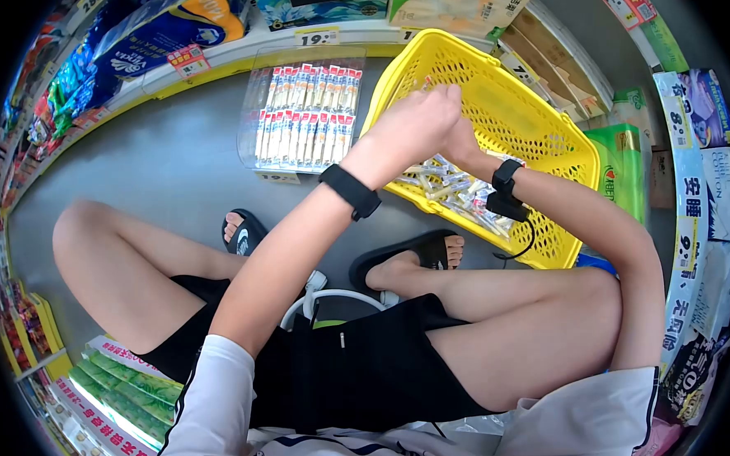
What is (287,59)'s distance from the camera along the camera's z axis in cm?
52.6

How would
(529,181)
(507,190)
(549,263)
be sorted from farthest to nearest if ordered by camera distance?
(549,263)
(507,190)
(529,181)

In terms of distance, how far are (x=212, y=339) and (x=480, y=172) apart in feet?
1.297

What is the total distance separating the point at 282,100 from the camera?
0.524m

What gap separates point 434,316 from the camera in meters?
0.336

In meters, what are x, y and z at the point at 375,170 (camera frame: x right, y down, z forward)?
(0.010, -0.054, 0.235)

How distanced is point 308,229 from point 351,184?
5.7 cm

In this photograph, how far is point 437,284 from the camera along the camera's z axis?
38.4 centimetres

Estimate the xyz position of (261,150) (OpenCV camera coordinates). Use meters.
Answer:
(-0.241, -0.182, 0.539)

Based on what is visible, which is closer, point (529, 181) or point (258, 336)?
point (258, 336)

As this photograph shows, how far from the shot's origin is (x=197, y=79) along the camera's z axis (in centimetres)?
53.5

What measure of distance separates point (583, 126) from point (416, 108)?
66.2cm

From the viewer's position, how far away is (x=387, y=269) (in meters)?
0.528

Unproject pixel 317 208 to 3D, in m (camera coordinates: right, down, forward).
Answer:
(-0.044, -0.019, 0.235)

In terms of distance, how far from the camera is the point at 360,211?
237 millimetres

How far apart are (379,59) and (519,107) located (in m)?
0.312

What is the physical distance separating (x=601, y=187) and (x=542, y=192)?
1.043 feet

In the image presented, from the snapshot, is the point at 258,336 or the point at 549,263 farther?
the point at 549,263

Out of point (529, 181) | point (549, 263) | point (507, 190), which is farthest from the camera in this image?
point (549, 263)

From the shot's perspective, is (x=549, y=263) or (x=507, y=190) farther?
(x=549, y=263)

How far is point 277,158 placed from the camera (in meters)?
0.540

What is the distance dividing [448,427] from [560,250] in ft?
2.083

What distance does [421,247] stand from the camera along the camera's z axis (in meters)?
0.563
